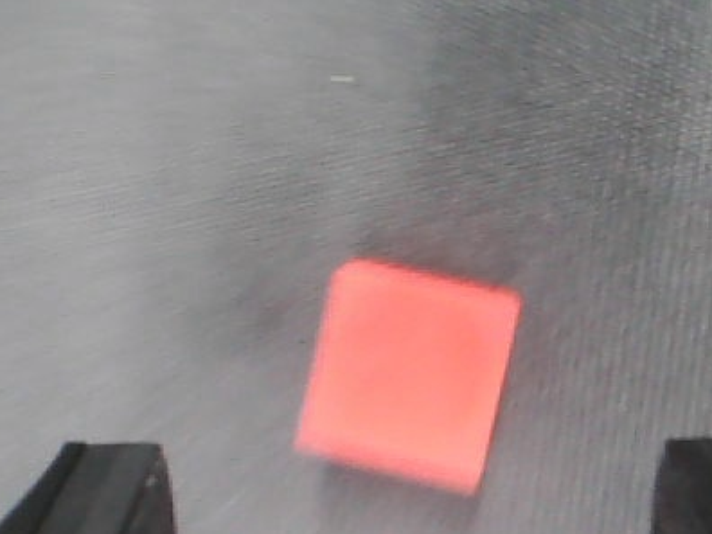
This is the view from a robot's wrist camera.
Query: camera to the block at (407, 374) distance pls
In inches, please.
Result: About 6.3 in
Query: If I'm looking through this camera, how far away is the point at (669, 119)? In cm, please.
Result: About 17.9 cm
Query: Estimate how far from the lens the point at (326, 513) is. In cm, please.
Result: About 19.1 cm
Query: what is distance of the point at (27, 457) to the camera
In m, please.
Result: About 0.198 m
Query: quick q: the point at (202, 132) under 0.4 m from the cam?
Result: Yes
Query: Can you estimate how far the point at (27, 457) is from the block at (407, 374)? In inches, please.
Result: About 3.6 in
